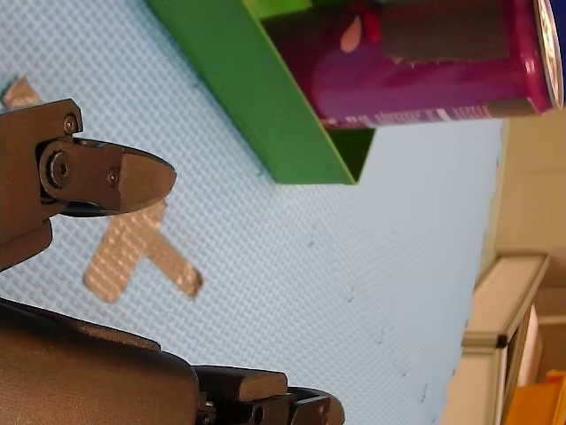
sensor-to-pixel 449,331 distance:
55cm
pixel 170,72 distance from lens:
27cm
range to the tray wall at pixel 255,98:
29cm
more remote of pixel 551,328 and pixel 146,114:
pixel 551,328
